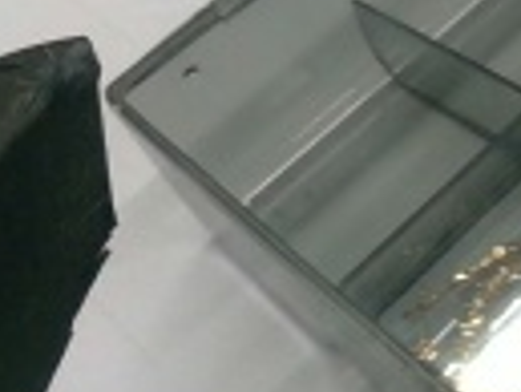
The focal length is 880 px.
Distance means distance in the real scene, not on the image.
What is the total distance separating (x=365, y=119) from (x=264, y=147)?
0.085 feet

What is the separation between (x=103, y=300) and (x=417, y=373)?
110 millimetres

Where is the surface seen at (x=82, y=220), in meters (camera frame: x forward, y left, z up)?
(0.105, 0.020, -0.003)

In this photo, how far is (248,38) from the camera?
19.6cm

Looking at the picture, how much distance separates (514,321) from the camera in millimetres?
167

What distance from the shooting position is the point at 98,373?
0.666 feet

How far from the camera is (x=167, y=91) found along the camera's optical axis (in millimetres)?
189

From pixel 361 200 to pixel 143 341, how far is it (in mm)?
59

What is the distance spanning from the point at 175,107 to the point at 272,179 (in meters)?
0.035

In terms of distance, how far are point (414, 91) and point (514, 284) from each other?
0.063 meters

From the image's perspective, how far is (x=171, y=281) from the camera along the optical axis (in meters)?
0.211

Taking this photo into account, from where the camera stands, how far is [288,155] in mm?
217

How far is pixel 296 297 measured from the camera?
0.556ft

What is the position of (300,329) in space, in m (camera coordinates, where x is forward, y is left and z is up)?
(0.189, -0.009, -0.028)

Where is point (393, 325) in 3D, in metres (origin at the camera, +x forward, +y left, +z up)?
(0.174, -0.027, -0.026)

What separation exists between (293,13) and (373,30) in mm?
22

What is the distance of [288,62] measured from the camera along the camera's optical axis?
20.6cm

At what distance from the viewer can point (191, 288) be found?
208mm
